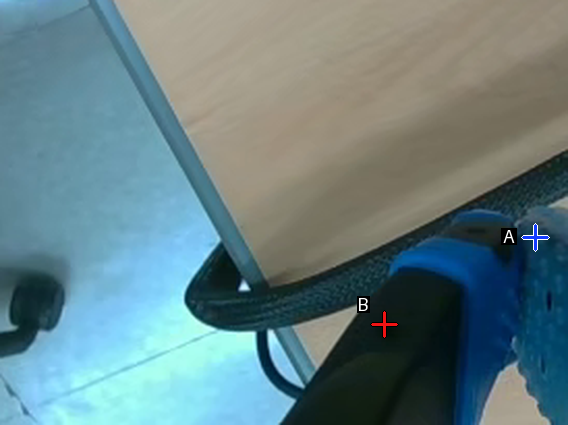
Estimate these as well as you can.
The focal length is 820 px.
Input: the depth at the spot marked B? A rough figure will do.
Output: About 93 mm.
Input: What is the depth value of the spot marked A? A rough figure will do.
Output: About 114 mm.
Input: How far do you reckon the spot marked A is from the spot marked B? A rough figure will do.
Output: About 33 mm.
